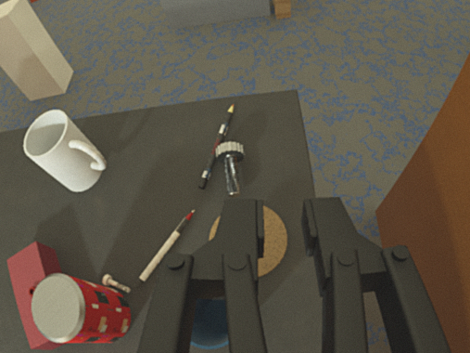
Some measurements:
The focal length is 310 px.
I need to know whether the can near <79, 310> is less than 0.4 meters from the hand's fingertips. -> Yes
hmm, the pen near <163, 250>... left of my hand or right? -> Left
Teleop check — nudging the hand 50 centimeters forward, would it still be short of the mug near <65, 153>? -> No
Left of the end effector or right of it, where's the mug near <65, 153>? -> Left
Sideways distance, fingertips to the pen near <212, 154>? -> 0.058 meters to the left
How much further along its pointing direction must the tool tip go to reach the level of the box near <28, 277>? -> ~0.102 meters
